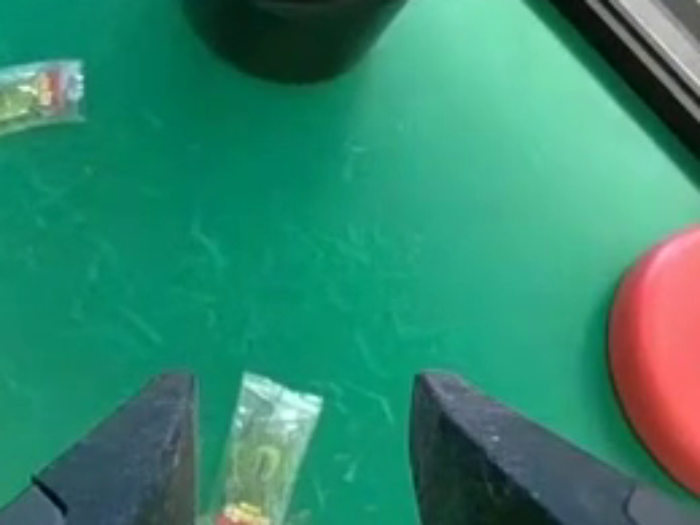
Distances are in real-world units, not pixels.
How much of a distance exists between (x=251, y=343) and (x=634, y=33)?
11.33 inches

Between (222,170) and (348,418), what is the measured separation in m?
0.134

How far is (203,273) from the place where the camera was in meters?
0.404

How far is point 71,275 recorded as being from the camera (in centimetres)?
38.5

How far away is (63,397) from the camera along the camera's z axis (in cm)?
36.4

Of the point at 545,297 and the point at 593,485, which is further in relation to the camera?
the point at 545,297

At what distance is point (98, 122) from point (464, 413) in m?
0.362

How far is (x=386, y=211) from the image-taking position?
44.4 centimetres

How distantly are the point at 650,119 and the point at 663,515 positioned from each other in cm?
47.4

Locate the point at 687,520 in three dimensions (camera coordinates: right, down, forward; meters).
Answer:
(0.026, 0.020, 0.072)

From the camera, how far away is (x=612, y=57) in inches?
20.46

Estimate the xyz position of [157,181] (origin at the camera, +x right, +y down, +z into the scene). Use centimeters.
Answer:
(-9.3, -3.9, 41.5)

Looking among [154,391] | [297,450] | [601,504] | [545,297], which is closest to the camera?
[601,504]

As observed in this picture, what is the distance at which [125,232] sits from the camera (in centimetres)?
40.0

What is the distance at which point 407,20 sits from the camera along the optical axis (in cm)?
49.4

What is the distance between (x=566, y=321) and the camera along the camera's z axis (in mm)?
448

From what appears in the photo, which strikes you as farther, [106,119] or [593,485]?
[106,119]

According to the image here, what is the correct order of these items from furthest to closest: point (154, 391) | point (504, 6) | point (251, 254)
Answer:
point (504, 6) > point (251, 254) > point (154, 391)

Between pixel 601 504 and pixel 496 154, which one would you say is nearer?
pixel 601 504

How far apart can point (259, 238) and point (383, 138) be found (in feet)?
0.294

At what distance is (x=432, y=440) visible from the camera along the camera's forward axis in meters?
0.098

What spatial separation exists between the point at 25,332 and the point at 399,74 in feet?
0.786

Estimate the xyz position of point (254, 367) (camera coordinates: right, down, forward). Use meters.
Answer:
(-0.044, 0.047, 0.394)
